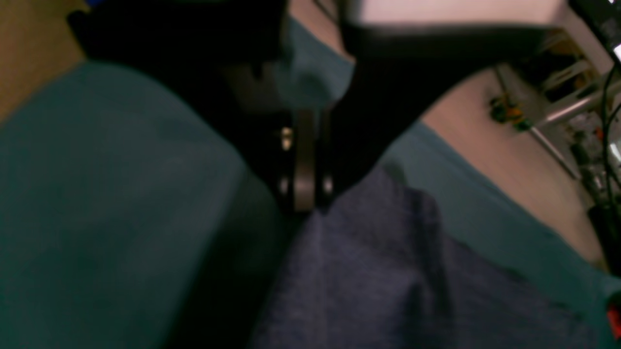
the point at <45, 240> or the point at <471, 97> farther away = point at <471, 97>
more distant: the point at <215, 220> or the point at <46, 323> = point at <215, 220>
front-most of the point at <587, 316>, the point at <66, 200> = point at <66, 200>
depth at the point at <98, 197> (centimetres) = 10.2
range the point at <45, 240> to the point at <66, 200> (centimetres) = 1.5
